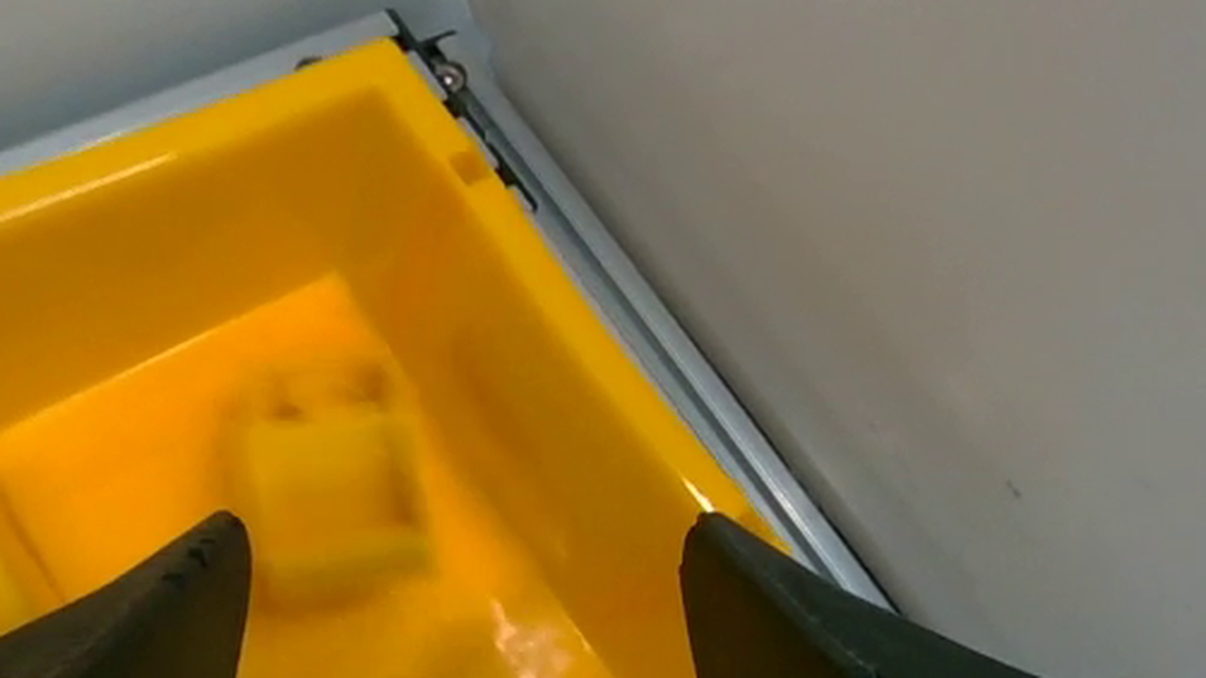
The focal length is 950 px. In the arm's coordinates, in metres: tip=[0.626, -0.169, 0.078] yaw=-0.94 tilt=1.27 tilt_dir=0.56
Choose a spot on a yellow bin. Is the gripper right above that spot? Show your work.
Yellow bin: at (51, 347)
Where the gripper would land: (394, 633)
Gap right in the image ≈ -0.079 m
Gap up in the image ≈ 0.051 m
Image right, in the arm's axes = (cos(yaw), sin(yaw)) = (cos(-0.94), sin(-0.94)) = (0.590, -0.808)
Image up, in the arm's axes = (-sin(yaw), cos(yaw)) = (0.808, 0.590)
Move = gap right × image right + gap up × image up = -0.079 × (0.590, -0.808) + 0.051 × (0.808, 0.590) = (-0.005, 0.094) m
Target = tip + move = (0.626, -0.169) + (-0.005, 0.094) = (0.621, -0.075) m
Length of the move = √((-0.005)² + 0.094²) = 0.094 m
Lined up (within 0.02 m)? 0.094 ≥ 0.02, so no
